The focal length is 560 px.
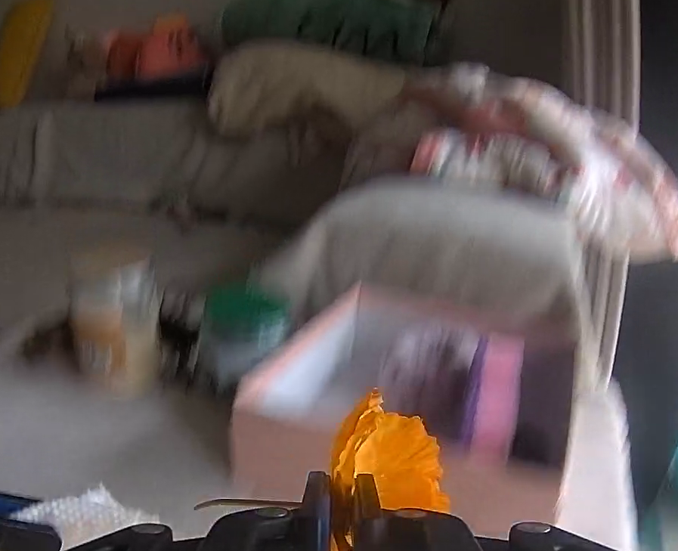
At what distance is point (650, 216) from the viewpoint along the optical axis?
2.011 feet

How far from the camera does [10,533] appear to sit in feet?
0.58

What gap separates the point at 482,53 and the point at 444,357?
98.4 cm

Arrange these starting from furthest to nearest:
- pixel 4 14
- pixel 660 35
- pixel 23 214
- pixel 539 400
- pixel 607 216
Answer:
pixel 4 14, pixel 23 214, pixel 660 35, pixel 607 216, pixel 539 400

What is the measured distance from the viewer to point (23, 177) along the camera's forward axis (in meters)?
1.43

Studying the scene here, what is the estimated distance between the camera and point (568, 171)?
58.3 cm

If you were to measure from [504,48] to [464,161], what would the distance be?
0.69 meters

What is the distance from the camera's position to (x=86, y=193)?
1.36 metres

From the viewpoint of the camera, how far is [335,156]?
1116mm

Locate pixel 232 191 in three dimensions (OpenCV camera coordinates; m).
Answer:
(-0.231, -0.186, 1.213)

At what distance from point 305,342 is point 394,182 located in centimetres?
29.1

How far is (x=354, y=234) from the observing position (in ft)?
1.72

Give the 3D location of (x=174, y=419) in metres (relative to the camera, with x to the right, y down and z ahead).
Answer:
(-0.125, 0.106, 0.404)

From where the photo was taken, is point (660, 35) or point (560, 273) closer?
point (560, 273)

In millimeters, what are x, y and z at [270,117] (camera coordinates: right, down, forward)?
(-138, -323, 1115)

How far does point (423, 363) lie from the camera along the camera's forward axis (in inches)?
15.80

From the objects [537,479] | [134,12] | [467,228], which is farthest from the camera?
[134,12]

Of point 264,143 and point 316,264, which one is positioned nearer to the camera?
point 316,264

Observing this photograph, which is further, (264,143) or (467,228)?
(264,143)

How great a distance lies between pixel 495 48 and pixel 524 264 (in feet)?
2.91

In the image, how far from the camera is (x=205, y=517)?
31.0 cm

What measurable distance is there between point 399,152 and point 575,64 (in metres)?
0.35

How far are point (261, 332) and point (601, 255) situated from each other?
0.61m
